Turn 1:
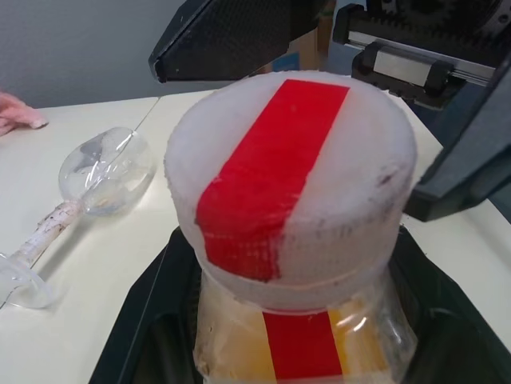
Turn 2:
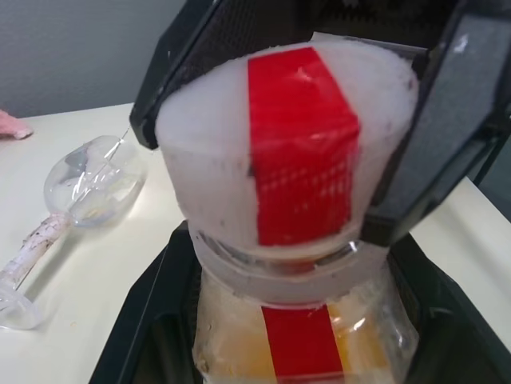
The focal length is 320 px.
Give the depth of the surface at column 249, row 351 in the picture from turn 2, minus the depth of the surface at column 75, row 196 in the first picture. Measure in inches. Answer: -8.3in
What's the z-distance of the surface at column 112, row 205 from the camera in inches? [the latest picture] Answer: 12.1in
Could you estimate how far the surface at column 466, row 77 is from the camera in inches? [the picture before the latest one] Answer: 3.8in
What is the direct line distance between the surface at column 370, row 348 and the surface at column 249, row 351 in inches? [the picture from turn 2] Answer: 0.9in
